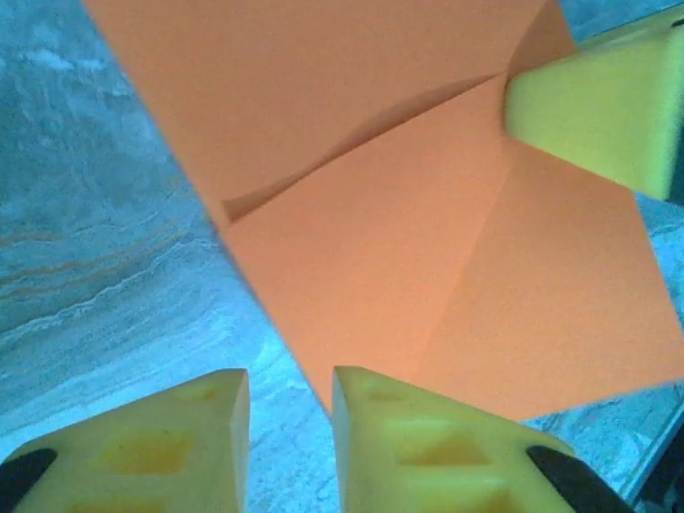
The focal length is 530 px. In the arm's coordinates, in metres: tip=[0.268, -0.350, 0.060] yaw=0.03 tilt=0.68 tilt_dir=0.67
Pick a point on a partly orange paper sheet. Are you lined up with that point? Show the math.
Partly orange paper sheet: at (296, 23)
Going straight down, the gripper lands at: (191, 331)
Offset right in the image: about 0.025 m
Offset up in the image: about 0.076 m
Image right, in the arm's axes = (cos(yaw), sin(yaw)) = (cos(0.03), sin(0.03)) = (1.000, 0.030)
Image up, in the arm's axes = (-sin(yaw), cos(yaw)) = (-0.030, 1.000)
Move = offset right * image right + offset up * image up = 0.025 * (1.000, 0.030) + 0.076 * (-0.030, 1.000) = (0.023, 0.077) m
Target = tip + move = (0.268, -0.350) + (0.023, 0.077) = (0.291, -0.273) m
Distance to move = sqrt(0.023^2 + 0.077^2) = 0.080 m
Lined up (within 0.02 m)? 0.080 >= 0.02, so no
